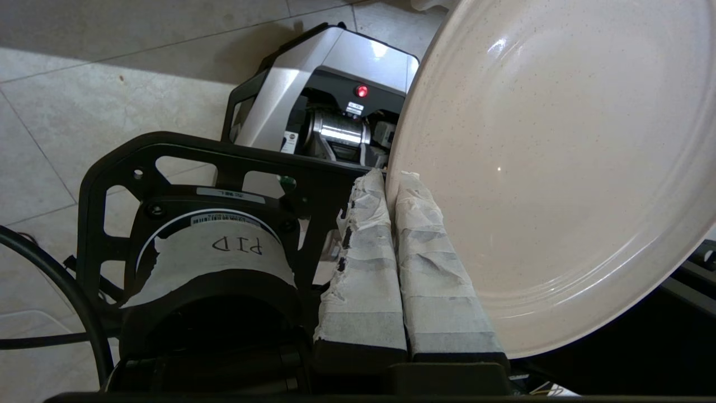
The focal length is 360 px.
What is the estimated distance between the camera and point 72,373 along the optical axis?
124.5cm

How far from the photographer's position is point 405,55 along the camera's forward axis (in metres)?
0.883

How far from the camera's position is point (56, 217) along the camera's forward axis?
3.336ft

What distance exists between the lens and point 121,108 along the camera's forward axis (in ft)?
3.122

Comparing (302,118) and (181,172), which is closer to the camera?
(302,118)

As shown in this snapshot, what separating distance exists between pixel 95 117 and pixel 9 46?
20.9cm

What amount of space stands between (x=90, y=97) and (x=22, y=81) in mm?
136

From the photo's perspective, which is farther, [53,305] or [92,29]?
[53,305]

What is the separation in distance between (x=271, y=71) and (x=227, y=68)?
25.6 cm

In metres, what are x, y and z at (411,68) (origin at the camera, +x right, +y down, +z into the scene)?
(0.127, -0.345, 0.898)

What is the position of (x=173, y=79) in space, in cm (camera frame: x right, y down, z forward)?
(-50.3, -34.2, 96.4)

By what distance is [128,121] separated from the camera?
973mm

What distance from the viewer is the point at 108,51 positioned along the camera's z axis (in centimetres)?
88.8

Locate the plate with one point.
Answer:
(548, 168)

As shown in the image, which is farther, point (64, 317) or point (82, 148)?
point (64, 317)

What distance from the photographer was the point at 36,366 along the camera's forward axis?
1189 mm

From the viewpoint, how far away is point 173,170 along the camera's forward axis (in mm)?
1068

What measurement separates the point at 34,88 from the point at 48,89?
0.089 ft
